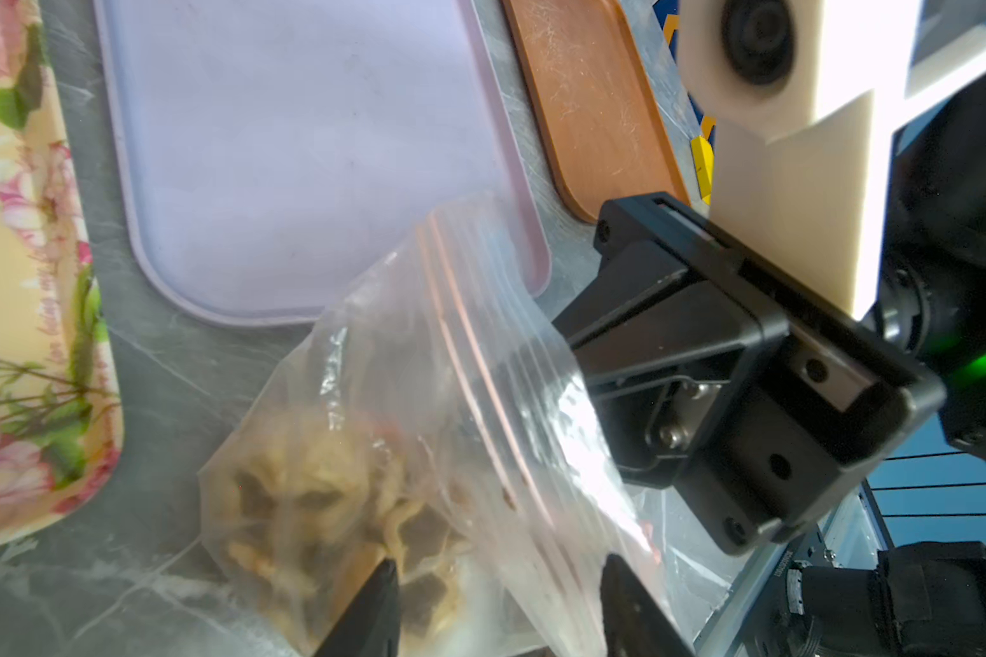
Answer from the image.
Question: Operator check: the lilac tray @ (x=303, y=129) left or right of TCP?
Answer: left

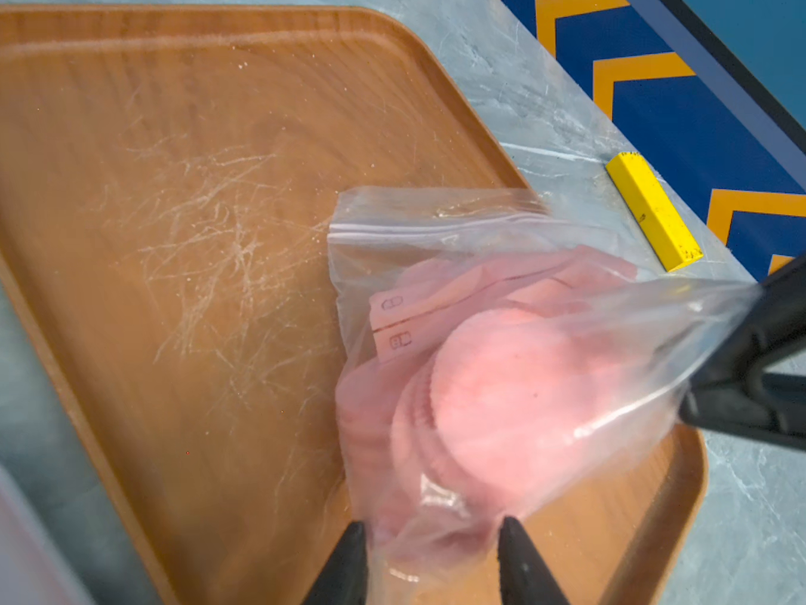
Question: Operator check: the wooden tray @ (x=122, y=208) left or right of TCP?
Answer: left

